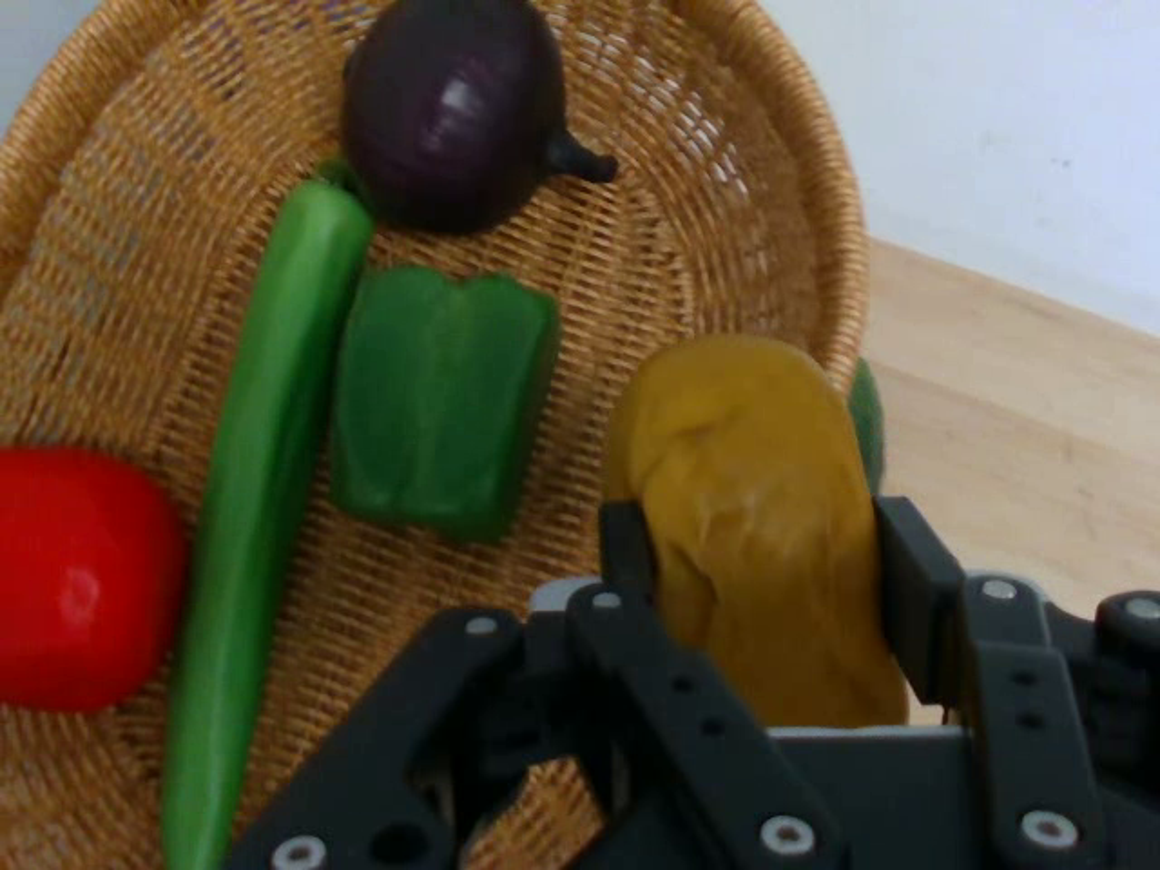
[request] Imagine someone sliding the onion over to the basket near [154, 149]. Right or left, in the image?
[reply] left
[request] Is the blocky green bell pepper near [444, 361] narrow enough to fit in the gripper, which opens to 77 mm?
[reply] yes
[request] To place the blocky green bell pepper near [444, 361] at the onion, would a person move it down or up in the picture?
[reply] up
[request] Determine whether the long green pepper near [272, 426] must move left or right to become horizontally centred in the image.
[reply] right
[request] In the frame, is the basket near [154, 149] to the right or to the left of the blocky green bell pepper near [444, 361]?
[reply] left
[request] Up or down in the image: which way must the long green pepper near [272, 426] move to reach the basket near [154, 149]?
[reply] up
